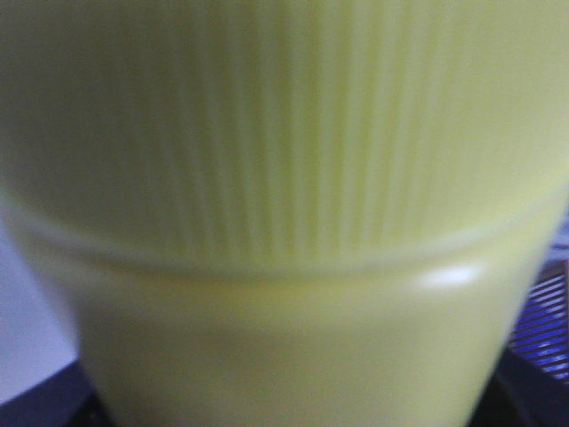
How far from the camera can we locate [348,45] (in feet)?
0.255

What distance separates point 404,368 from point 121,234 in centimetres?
6.5

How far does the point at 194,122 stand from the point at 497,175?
0.236 ft

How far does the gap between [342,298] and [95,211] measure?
0.177ft

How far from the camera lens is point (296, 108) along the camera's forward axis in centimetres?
8.1

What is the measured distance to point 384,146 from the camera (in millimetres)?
87

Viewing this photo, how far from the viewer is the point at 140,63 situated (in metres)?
0.073

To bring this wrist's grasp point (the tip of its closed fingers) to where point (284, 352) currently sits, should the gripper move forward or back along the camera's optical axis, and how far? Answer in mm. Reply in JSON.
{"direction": "back", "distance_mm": 31}

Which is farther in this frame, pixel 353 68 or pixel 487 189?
pixel 487 189

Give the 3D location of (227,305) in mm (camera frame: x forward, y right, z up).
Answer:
(71, -9, -17)

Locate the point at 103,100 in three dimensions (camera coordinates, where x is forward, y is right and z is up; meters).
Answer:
(0.077, -0.031, 0.018)

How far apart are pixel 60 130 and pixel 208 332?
47mm

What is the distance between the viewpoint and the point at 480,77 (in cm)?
8.6

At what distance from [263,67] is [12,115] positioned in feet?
0.161

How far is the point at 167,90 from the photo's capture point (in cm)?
7.7

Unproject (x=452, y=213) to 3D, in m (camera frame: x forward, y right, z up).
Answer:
(0.103, 0.040, -0.003)

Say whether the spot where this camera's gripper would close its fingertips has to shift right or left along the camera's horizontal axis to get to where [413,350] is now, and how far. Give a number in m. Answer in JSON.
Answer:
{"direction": "right", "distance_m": 0.025}

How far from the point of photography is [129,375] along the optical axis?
71mm

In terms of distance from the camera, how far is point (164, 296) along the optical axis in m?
0.089

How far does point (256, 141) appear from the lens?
0.271 feet

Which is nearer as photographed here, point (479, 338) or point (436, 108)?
point (436, 108)

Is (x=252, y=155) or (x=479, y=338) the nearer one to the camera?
(x=252, y=155)

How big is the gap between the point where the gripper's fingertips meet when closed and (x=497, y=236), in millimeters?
61

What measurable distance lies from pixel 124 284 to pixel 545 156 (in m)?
0.104

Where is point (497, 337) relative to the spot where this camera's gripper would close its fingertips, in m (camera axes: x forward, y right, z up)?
(0.017, 0.062, -0.009)
